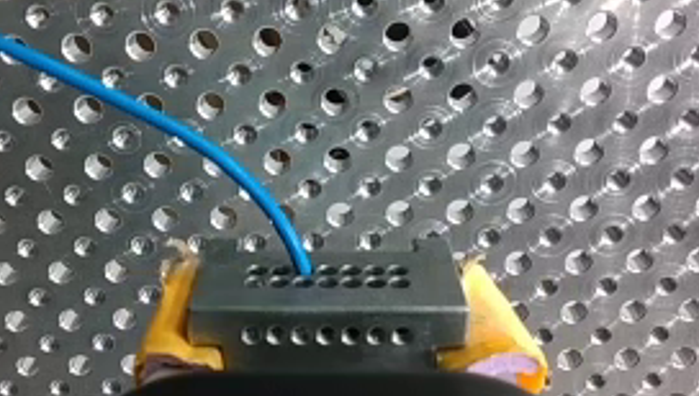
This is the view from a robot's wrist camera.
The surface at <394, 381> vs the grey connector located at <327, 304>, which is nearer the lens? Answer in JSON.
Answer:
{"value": "surface at <394, 381>"}
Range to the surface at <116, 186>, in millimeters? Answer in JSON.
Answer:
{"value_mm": 259}
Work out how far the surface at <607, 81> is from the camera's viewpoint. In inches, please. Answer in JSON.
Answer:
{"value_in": 9.6}
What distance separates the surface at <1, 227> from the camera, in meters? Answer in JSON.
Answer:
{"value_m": 0.268}
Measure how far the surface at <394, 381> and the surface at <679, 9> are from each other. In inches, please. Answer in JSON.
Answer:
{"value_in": 7.4}
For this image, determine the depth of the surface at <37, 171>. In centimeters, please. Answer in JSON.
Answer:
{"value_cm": 26.0}
